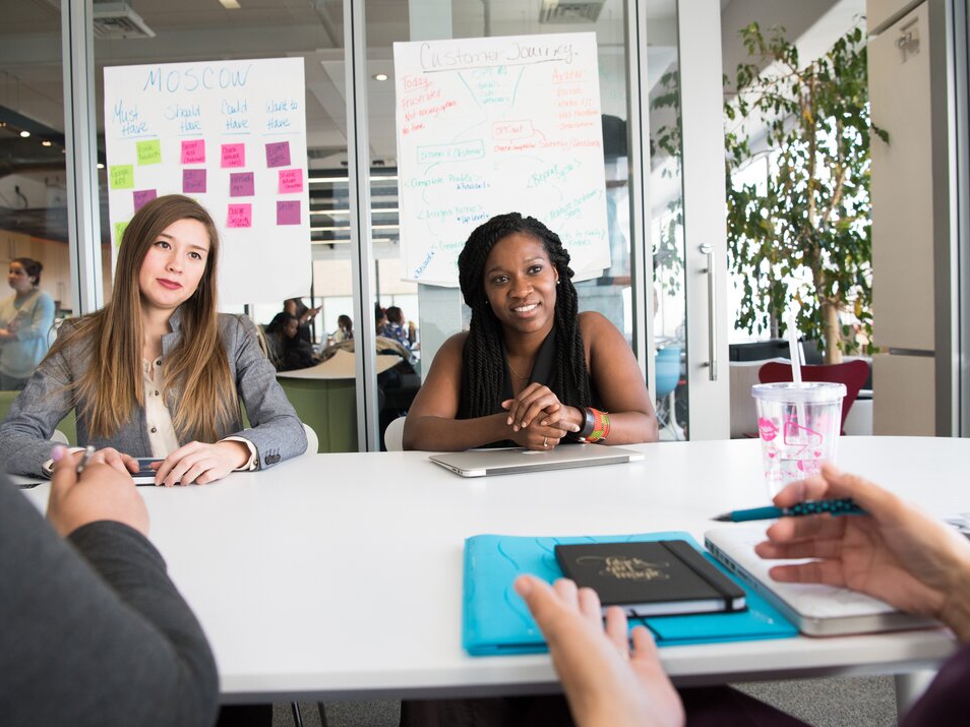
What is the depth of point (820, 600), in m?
0.651
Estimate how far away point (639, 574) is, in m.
0.711
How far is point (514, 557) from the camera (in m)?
0.653
